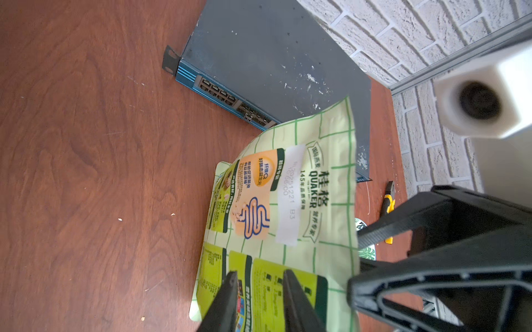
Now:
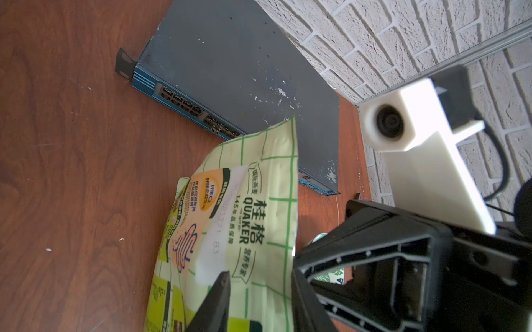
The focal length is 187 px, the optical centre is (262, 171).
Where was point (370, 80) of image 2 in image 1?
[406, 59]
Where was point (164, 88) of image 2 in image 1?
[203, 79]
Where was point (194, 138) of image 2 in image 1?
[229, 126]
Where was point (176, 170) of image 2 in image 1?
[215, 155]
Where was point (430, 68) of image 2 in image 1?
[480, 39]
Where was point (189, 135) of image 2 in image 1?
[225, 123]
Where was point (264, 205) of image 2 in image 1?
moved
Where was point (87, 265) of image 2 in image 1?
[148, 234]
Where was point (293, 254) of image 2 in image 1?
moved
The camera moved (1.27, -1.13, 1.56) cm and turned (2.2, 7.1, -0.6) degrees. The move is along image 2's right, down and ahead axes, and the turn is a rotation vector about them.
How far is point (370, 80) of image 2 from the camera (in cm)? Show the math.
Same point in image 1: (406, 59)
Lens distortion: small, but non-square pixels can throw off triangulation
Estimated depth ≈ 64.6 cm
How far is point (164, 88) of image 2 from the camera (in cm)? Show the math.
Same point in image 1: (203, 79)
Lens distortion: small, but non-square pixels can throw off triangulation
Estimated depth ≈ 24.4 cm
